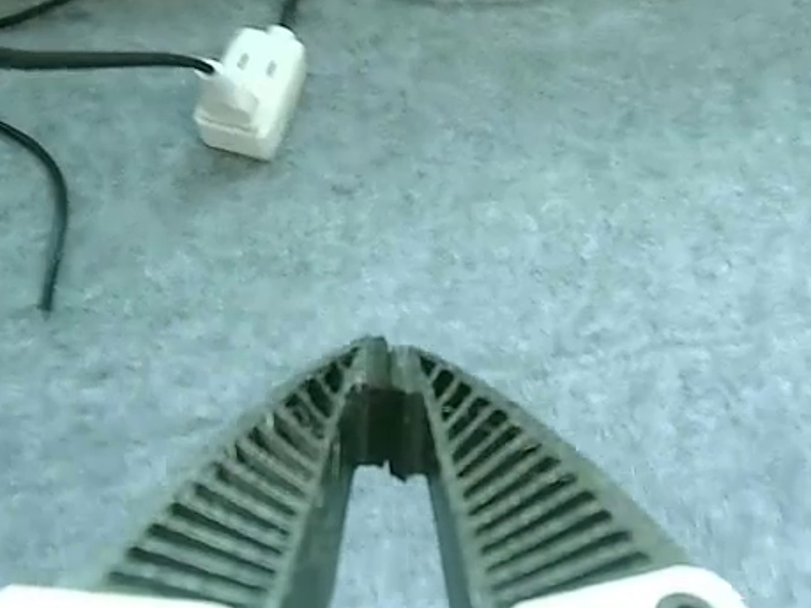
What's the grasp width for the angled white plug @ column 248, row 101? 0.038 m
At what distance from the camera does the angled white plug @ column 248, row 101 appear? 0.303 m
